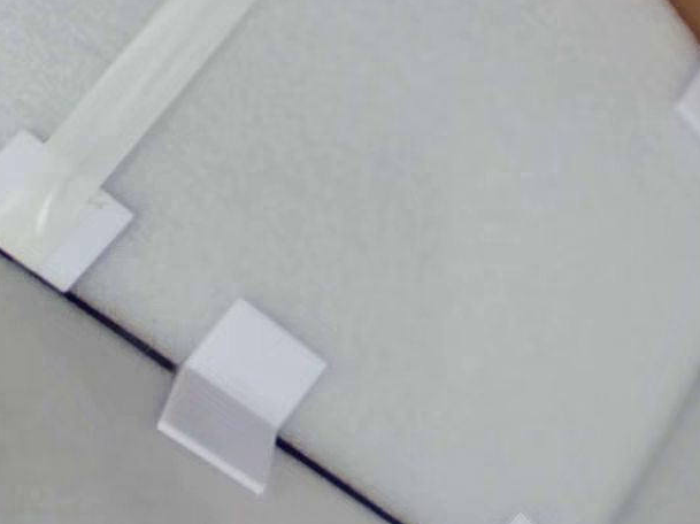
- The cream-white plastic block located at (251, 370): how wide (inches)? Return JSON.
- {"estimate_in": 2.9}
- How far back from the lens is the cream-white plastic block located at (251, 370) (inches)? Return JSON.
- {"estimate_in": 22.0}
